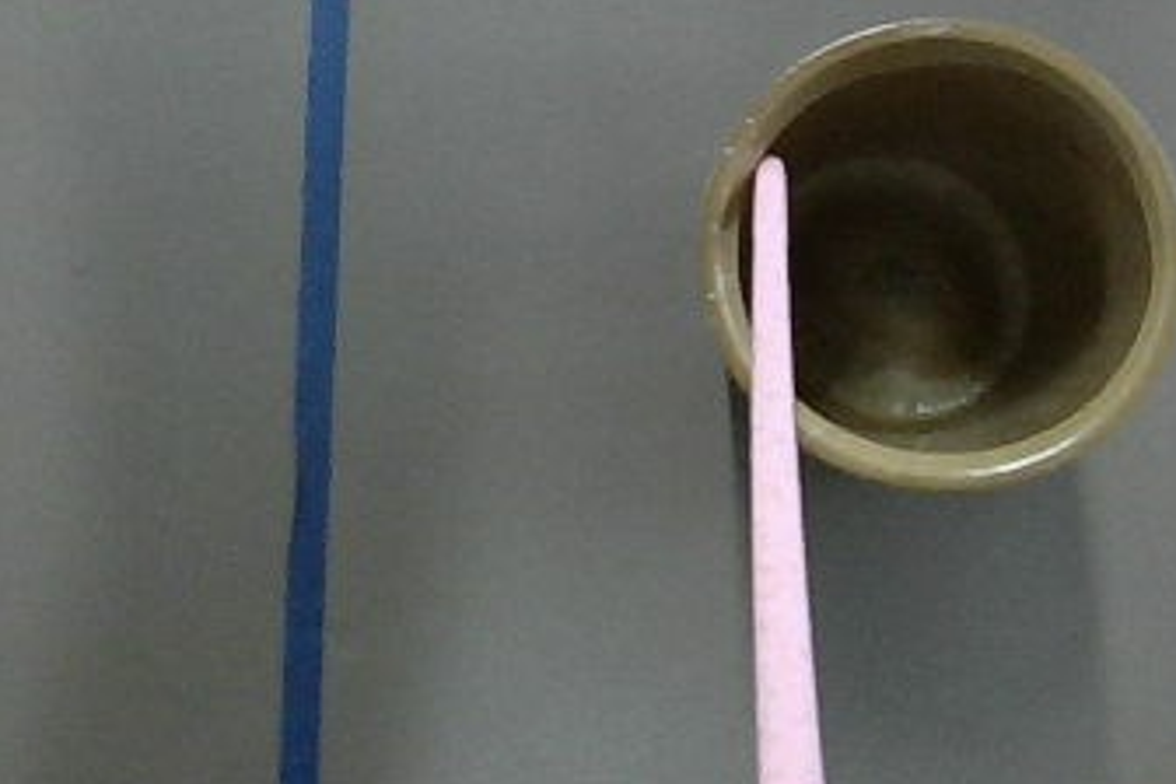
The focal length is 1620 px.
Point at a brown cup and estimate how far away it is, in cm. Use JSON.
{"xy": [988, 232], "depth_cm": 37.4}
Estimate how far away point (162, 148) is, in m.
0.42
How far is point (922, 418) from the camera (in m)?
0.37
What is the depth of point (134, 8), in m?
0.42
